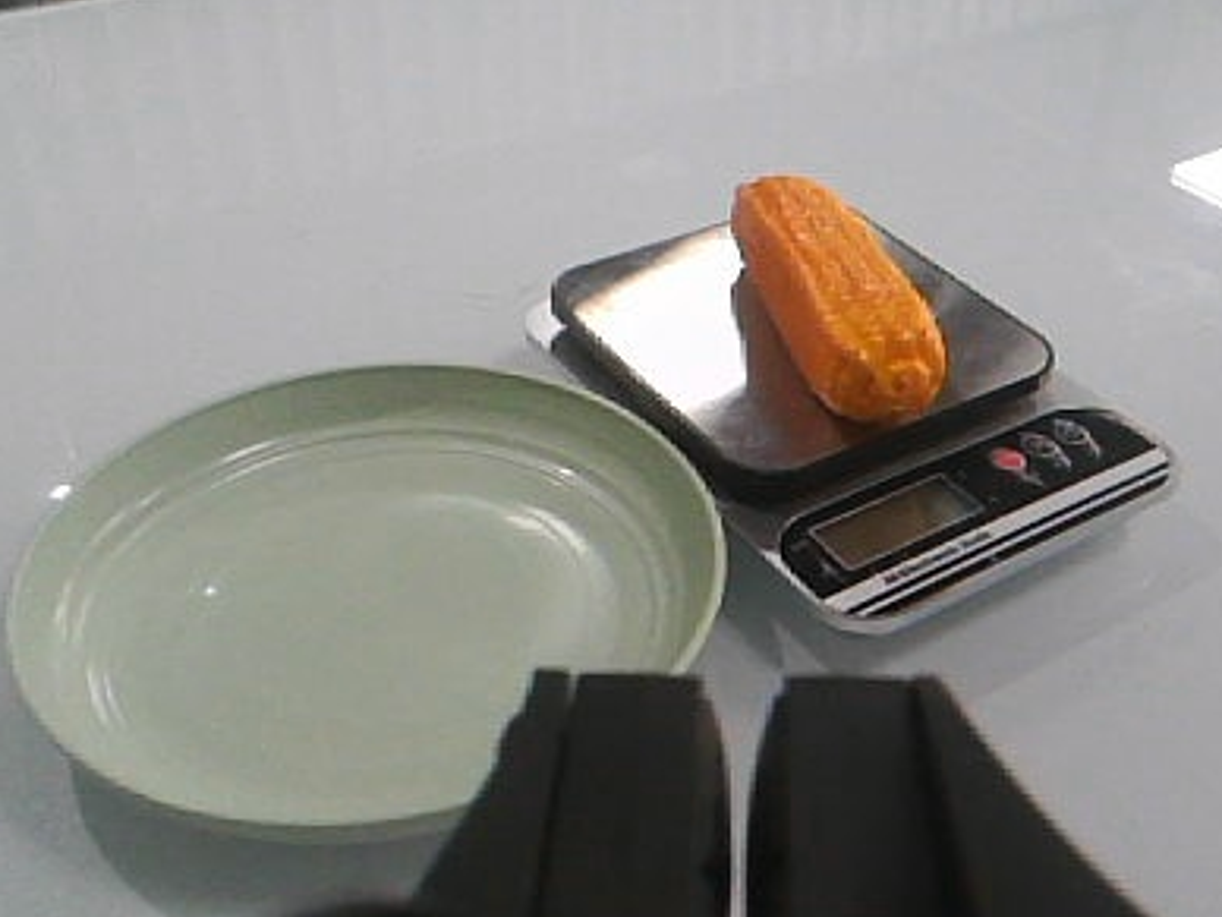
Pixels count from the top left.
1. 2 centimeters wide hole, the corn located at <861, 335> pass or not
No
2. For this image, determine the depth of the corn located at <861, 335>. Report lengths in cm. Digits only.
47.0
3. What is the distance between the scale located at <889, 521> and the corn located at <861, 335>, measured point to point? Report lengths in cm. Digits only.
5.8
4. Find the distance between the plate located at <288, 616> and the camera. Report lengths in cm. Digits only.
45.0
